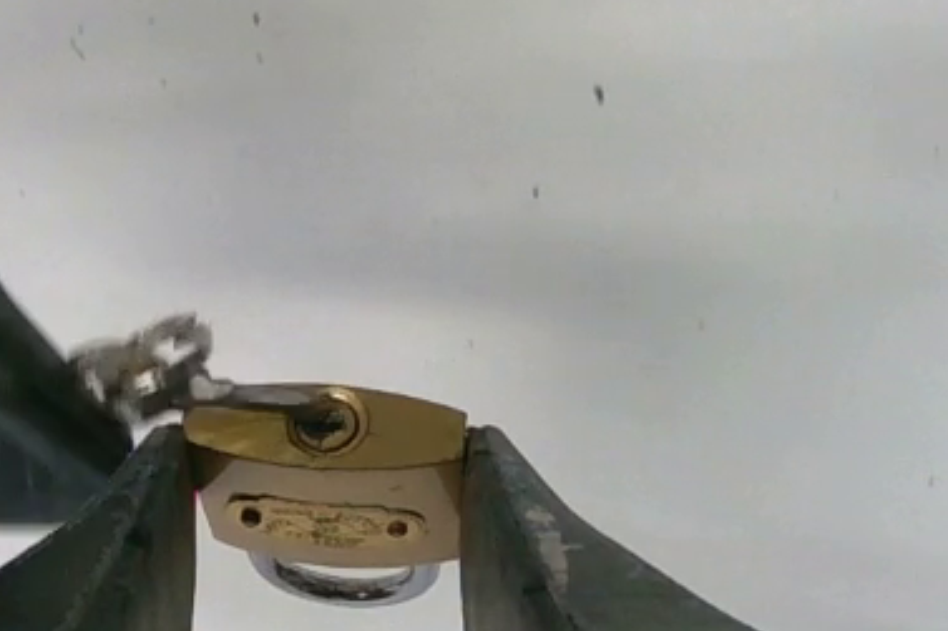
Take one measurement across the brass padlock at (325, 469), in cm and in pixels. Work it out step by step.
True size ~ 2.5 cm
Edges: (325, 385), (325, 566)
Apparent size = 566 - 385 = 181 px
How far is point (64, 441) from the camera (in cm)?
12.8
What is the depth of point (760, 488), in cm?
31.1
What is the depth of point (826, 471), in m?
0.30
